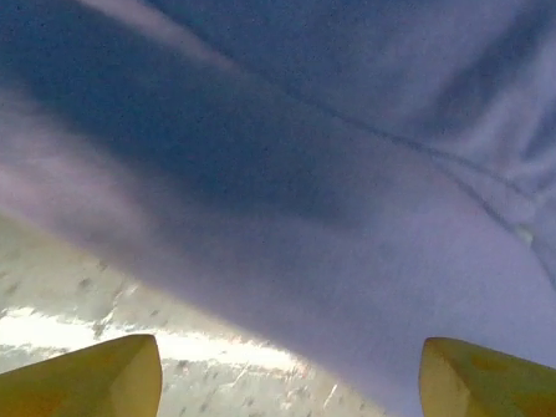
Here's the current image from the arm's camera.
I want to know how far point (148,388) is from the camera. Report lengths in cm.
9.0

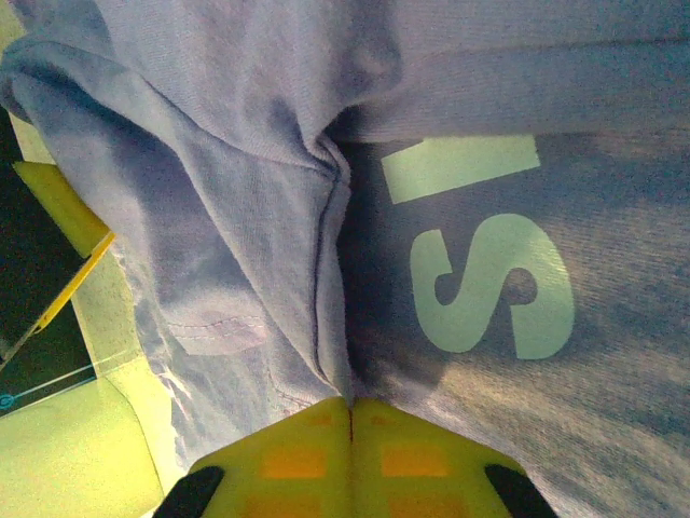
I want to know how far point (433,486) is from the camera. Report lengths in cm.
5.9

